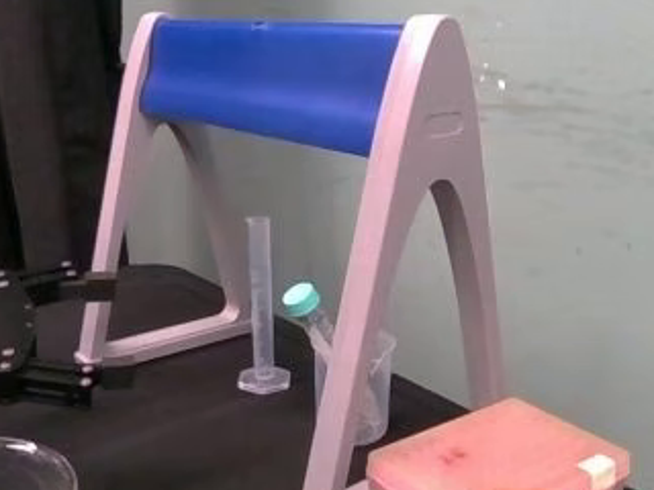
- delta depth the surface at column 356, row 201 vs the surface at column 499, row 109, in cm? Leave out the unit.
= 18.7
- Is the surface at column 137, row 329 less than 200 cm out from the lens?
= Yep
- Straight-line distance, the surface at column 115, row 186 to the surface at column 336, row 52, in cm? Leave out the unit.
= 24.2
